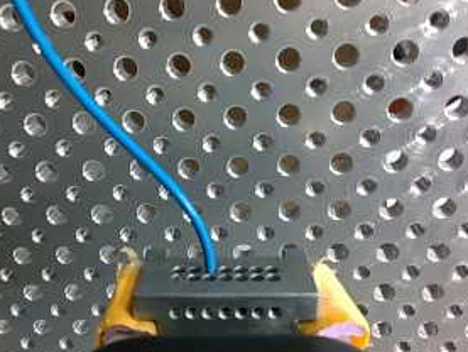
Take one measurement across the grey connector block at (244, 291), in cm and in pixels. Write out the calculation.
Actual size ~ 4.0 cm
Opposite edges: (136, 291), (316, 291)
Size in pixels = 316 - 136 = 180 px
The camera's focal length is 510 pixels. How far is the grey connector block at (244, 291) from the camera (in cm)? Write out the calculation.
Distance from the camera = focal length * actual size / size in pixels = 510 * 4.0 / 180 = 11.3 cm
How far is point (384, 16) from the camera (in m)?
0.175
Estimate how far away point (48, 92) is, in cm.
19.8
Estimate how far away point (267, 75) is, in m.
0.187
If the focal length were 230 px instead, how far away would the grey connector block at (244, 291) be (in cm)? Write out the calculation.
Distance from the camera = focal length * actual size / size in pixels = 230 * 4.0 / 180 = 5.1 cm
